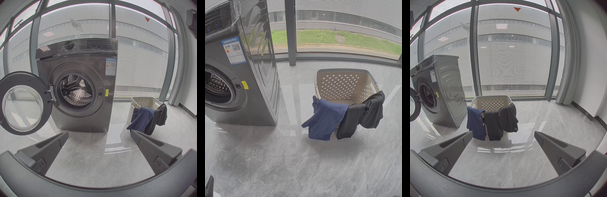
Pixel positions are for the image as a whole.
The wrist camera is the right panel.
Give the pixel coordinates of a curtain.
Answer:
(568, 56)

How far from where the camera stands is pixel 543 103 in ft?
4.278

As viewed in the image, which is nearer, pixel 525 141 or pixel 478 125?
pixel 478 125

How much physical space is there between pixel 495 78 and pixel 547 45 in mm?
1241

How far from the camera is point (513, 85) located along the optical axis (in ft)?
4.292

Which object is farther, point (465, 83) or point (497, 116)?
point (465, 83)

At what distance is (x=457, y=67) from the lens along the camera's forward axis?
62.5 cm

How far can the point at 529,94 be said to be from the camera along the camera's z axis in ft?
4.734

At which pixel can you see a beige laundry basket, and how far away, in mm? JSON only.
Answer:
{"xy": [491, 103], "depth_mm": 753}

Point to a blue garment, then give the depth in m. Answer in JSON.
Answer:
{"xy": [475, 123], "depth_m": 0.481}

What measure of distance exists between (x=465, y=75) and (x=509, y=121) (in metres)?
1.152

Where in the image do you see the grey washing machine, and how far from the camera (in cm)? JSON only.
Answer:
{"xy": [440, 87], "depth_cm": 40.2}

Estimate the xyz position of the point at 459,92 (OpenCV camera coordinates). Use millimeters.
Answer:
(-617, -79, 705)

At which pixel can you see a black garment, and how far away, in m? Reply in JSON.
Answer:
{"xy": [502, 121], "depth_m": 0.515}

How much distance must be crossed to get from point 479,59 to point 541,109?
1395 mm

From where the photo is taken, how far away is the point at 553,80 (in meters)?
1.193

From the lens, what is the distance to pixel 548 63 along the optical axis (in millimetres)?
1172

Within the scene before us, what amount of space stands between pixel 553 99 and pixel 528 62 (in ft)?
3.446

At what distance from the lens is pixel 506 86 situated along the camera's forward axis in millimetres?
1301

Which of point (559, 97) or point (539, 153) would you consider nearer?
point (539, 153)

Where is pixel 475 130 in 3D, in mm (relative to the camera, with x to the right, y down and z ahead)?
(-285, 279, 509)

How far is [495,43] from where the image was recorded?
2.988 feet
